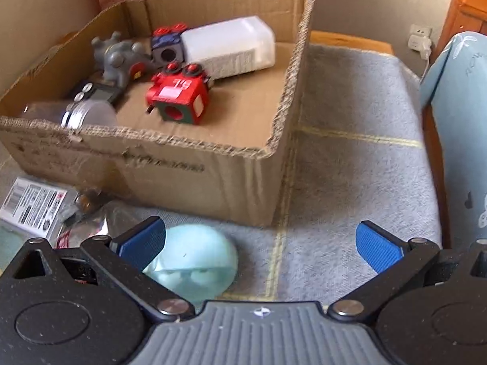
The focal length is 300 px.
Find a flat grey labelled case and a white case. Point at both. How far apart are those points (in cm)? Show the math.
Flat grey labelled case: at (33, 204), depth ≈ 19.7 cm
White case: at (232, 48), depth ≈ 26.6 cm
Difference in the image plane ≈ 22.1 cm
Depth difference = 26.6 - 19.7 = 6.9 cm
Total distance = sqrt(difference in the image plane^2 + depth difference^2) = sqrt(22.1^2 + 6.9^2) = 23.2 cm
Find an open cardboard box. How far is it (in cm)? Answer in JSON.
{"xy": [200, 174], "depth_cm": 15.8}
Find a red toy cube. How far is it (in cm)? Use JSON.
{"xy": [178, 100], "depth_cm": 22.3}
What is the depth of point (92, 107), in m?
0.193
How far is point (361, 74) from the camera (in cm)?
32.3
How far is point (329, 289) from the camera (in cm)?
17.2
